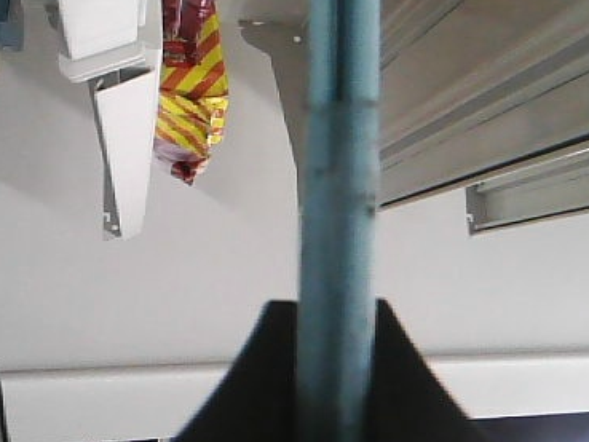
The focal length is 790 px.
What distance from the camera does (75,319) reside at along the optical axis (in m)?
1.318

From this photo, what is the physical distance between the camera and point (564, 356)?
58.46 inches

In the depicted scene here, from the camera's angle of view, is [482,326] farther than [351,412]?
Yes

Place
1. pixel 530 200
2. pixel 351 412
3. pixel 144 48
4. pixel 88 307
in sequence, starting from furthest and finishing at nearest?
pixel 88 307
pixel 530 200
pixel 144 48
pixel 351 412

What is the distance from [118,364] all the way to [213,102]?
2.673 feet

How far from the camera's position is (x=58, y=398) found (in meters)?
1.308

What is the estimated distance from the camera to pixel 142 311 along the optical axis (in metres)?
1.340

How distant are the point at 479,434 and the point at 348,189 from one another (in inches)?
1.15

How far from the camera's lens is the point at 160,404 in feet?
4.415

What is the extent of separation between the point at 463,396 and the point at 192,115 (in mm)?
999

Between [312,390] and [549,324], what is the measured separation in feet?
4.855

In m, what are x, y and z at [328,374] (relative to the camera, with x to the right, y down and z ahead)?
(0.004, 0.017, 0.087)

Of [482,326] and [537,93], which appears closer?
[537,93]

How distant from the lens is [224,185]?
1.360 metres

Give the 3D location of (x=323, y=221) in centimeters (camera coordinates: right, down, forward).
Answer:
(0.3, 0.0, 8.9)

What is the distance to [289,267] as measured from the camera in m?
1.389

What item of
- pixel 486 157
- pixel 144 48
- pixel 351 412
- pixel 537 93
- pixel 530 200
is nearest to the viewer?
pixel 351 412

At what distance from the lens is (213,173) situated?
135.6 cm

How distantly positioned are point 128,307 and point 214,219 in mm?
202

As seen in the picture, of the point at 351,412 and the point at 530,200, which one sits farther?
the point at 530,200

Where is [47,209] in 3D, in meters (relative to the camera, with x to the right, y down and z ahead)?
(-0.403, -0.019, 1.307)

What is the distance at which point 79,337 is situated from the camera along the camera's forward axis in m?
1.318

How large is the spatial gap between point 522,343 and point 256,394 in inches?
57.47
